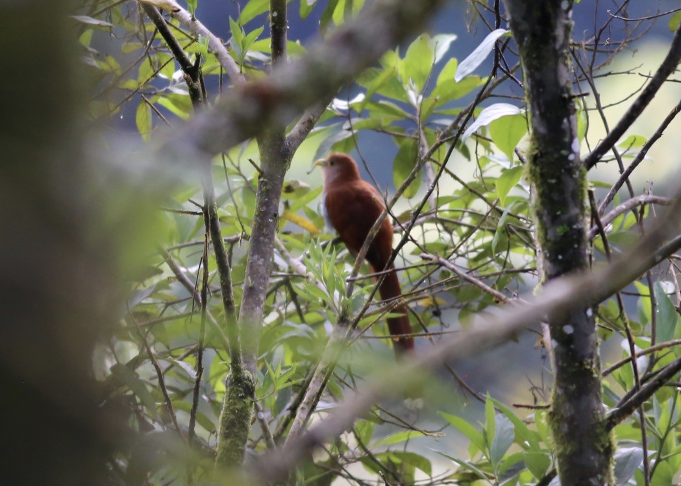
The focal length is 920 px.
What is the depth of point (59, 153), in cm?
95.5
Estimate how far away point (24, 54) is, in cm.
94.1
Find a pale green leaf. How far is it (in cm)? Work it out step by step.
Location: (478, 54)
Edge pixels: (455, 80), (502, 28)
Size in pixels = √((502 - 455)² + (80 - 28)²) = 70 px
Physical size ≈ 12.6 cm
Distance = focal length × physical size / size in pixels = 920 × 12.6 / 70 = 165.6 cm
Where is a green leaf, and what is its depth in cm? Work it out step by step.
Location: (665, 315)
Edge pixels: (658, 281), (668, 340)
Size in pixels = √((668 - 658)² + (340 - 281)²) = 60 px
Physical size ≈ 11.3 cm
Distance = focal length × physical size / size in pixels = 920 × 11.3 / 60 = 173.3 cm
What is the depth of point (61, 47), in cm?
94.9
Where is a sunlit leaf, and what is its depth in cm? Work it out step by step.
Location: (491, 116)
Edge pixels: (461, 137), (513, 105)
Size in pixels = √((513 - 461)² + (137 - 105)²) = 61 px
Physical size ≈ 11.5 cm
Distance = focal length × physical size / size in pixels = 920 × 11.5 / 61 = 173.4 cm
